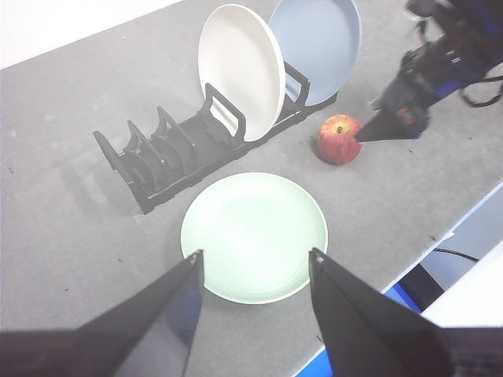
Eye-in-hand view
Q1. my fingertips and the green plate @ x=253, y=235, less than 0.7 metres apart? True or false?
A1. true

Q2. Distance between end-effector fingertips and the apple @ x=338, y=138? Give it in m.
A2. 0.435

